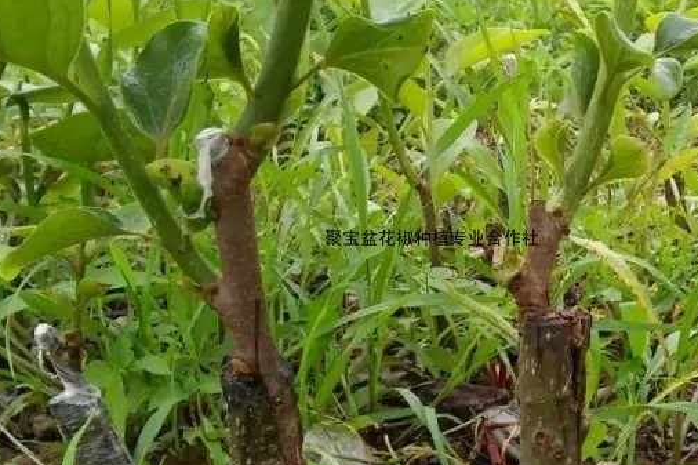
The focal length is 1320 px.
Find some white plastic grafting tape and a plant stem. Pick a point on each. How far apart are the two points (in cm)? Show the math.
White plastic grafting tape: at (208, 160), depth ≈ 39.8 cm
Plant stem: at (137, 171), depth ≈ 40.1 cm
Offset in the image plane ≈ 2.3 cm
Depth offset = 40.1 - 39.8 = 0.3 cm
Distance = √(offset in the image plane² + depth offset²) = √(2.3² + 0.3²) = 2.3 cm
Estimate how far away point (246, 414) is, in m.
0.43
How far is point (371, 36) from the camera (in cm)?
40.2
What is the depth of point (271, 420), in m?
0.43
